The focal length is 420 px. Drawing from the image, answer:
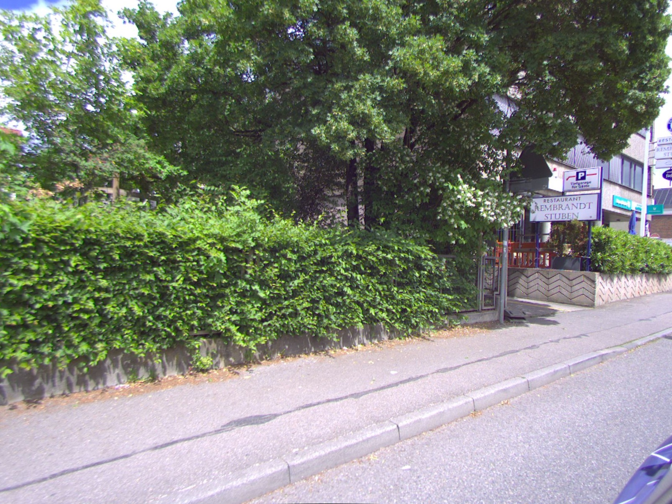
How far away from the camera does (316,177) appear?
38.5ft

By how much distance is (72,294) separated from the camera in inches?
144

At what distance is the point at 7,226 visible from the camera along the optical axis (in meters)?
3.32

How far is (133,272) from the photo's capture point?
396cm

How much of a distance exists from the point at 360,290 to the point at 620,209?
21217 millimetres

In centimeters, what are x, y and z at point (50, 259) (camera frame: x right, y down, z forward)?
(-244, 6, 352)

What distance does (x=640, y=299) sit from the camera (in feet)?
37.9

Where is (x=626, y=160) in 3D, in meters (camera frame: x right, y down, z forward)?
(15.19, -4.62, 22.02)

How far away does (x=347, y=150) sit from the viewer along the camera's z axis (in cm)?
489

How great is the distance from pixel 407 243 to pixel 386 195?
1.49 meters

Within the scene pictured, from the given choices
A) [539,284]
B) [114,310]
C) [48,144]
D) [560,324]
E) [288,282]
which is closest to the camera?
[114,310]

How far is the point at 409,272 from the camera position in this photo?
20.6 ft

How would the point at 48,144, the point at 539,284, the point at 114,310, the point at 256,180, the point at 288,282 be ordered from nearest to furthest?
the point at 114,310 → the point at 288,282 → the point at 48,144 → the point at 256,180 → the point at 539,284

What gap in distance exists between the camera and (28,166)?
5.61 metres

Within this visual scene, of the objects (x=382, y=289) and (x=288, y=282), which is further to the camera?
(x=382, y=289)

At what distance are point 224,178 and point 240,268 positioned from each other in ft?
8.94

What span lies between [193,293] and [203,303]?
15 centimetres

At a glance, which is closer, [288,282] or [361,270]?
[288,282]

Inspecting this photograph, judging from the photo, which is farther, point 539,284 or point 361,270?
point 539,284

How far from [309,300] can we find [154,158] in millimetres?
3448

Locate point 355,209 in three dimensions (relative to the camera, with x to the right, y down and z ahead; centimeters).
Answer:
(44, -90, 921)

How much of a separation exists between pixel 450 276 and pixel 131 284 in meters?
4.76

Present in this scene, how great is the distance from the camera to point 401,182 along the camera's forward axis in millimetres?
7766
